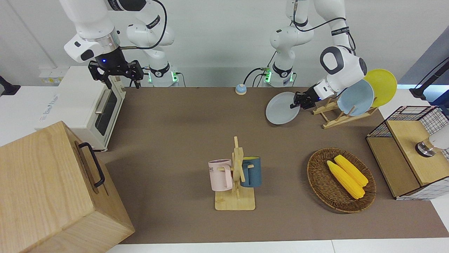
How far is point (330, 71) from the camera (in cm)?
86.4
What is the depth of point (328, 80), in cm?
89.0
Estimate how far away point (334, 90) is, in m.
0.890
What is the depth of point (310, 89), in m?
0.967
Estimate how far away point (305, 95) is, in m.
0.982
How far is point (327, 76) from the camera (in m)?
0.898
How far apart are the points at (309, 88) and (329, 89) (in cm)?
9.5
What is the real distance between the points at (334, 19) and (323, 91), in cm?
30.1
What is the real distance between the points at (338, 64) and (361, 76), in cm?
9.6
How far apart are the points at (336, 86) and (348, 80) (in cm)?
5.0
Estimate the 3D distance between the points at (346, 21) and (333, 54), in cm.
18.0
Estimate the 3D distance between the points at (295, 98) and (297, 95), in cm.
2.2
